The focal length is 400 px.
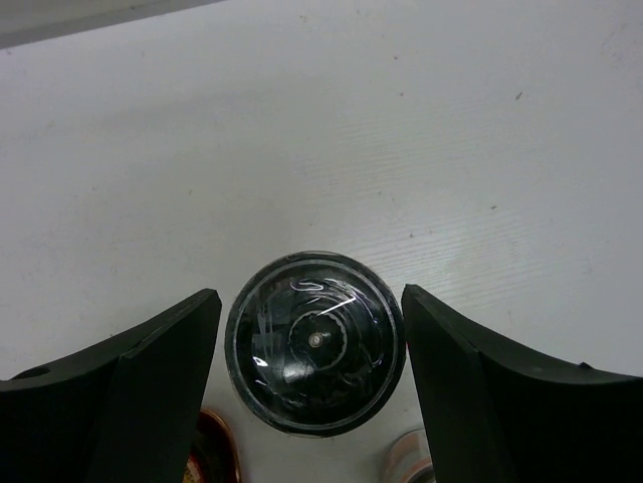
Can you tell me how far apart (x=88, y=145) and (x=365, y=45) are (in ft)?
0.76

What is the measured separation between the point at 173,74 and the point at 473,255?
269 millimetres

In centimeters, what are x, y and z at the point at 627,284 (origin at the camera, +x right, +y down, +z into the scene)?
(20.2, 2.6, 26.0)

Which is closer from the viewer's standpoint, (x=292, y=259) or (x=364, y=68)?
(x=292, y=259)

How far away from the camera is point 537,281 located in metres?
0.26

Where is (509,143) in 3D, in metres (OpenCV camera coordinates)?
(0.136, -0.074, 0.286)

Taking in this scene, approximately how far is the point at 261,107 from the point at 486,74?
0.17 meters

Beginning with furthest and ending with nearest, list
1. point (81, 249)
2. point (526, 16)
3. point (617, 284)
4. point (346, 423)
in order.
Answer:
1. point (526, 16)
2. point (81, 249)
3. point (617, 284)
4. point (346, 423)

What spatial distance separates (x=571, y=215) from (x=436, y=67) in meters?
0.15

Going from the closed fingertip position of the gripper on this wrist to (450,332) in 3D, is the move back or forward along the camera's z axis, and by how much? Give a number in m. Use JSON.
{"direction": "back", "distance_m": 0.054}

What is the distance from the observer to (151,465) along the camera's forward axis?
9.1cm

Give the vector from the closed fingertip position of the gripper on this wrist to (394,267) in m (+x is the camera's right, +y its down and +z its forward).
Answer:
(0.054, -0.004, 0.122)

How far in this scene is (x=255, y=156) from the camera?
0.967ft

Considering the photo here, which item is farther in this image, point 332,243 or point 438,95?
point 438,95

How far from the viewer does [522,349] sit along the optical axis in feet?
0.28

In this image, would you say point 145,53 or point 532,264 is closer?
point 532,264

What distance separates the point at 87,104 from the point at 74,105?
1.1 cm

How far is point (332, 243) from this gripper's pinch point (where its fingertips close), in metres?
0.13

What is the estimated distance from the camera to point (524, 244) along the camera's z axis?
26.9 cm

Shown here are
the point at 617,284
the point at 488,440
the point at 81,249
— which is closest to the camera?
the point at 488,440

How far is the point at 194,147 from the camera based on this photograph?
0.982ft

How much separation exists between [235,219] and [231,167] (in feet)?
0.13

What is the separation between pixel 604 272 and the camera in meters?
0.26

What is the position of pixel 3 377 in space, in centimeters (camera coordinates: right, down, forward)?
(-22.0, 9.1, 26.9)

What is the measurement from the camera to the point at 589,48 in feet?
0.98

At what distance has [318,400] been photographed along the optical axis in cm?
13.0

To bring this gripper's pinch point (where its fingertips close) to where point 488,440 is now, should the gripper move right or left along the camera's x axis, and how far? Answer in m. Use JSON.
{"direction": "right", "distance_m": 0.036}
